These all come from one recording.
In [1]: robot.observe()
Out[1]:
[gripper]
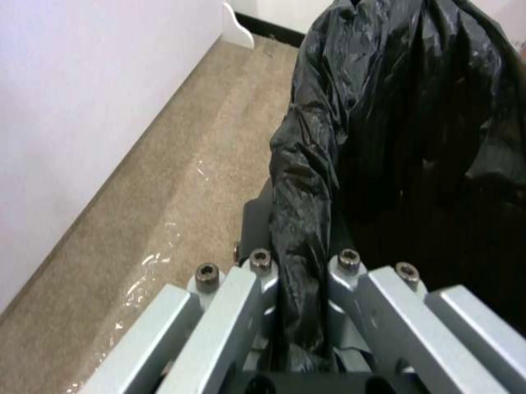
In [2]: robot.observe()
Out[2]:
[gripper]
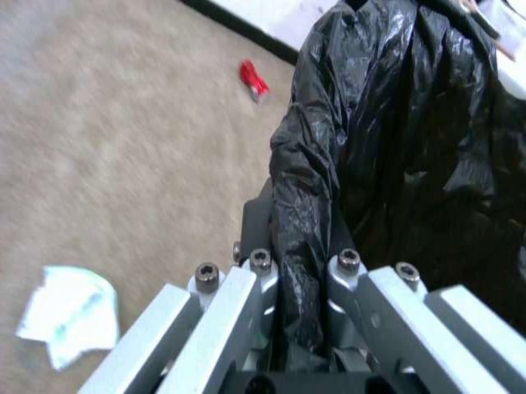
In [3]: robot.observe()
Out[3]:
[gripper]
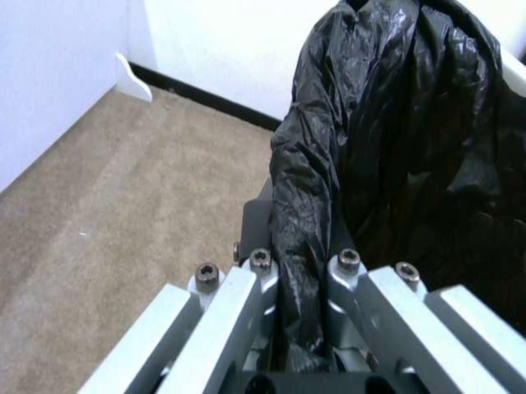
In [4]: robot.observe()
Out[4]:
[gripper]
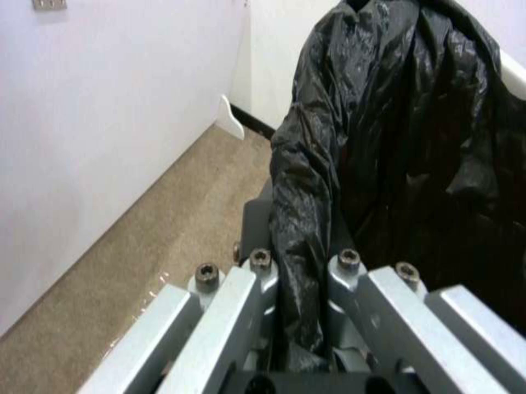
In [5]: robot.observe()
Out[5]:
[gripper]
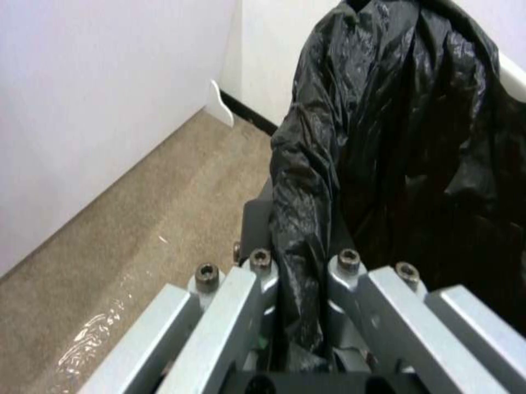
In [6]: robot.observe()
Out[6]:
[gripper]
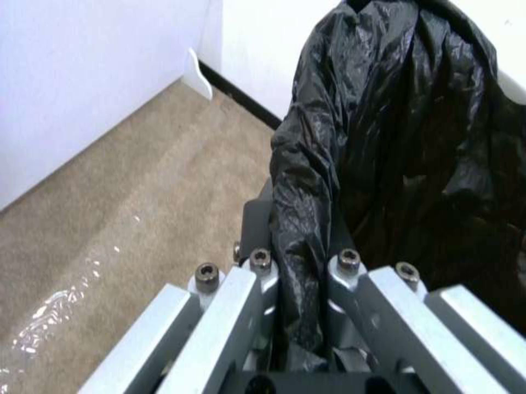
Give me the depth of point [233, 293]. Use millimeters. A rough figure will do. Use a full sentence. The distance between the camera and point [233, 293] comes out to 77 millimetres.
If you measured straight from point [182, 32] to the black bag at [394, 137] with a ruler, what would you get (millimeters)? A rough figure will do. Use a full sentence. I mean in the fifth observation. The direct distance between point [182, 32] and the black bag at [394, 137] works out to 712 millimetres.
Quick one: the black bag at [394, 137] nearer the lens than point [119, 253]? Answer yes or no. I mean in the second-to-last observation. Yes
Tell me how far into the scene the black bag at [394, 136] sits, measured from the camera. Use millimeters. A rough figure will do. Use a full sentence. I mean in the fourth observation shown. The black bag at [394, 136] appears at a camera distance of 186 millimetres.
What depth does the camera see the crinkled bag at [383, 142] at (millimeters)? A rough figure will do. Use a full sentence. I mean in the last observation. The camera sees the crinkled bag at [383, 142] at a depth of 175 millimetres.
